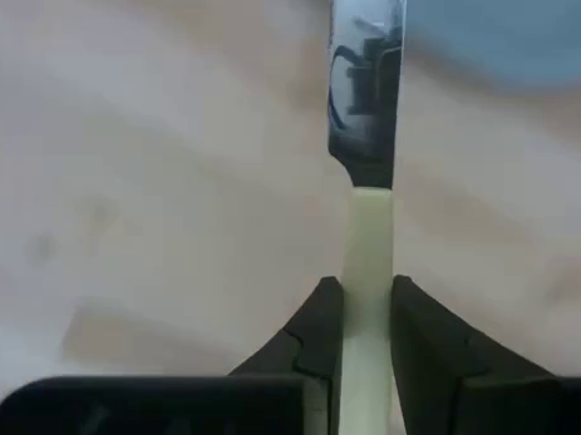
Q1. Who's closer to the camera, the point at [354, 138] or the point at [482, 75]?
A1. point at [354, 138]

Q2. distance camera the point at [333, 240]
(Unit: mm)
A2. 207

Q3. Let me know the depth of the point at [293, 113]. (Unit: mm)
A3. 195

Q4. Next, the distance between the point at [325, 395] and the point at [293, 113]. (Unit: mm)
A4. 158

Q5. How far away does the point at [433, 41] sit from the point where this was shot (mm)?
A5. 182

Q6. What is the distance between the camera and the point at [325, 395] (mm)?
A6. 55

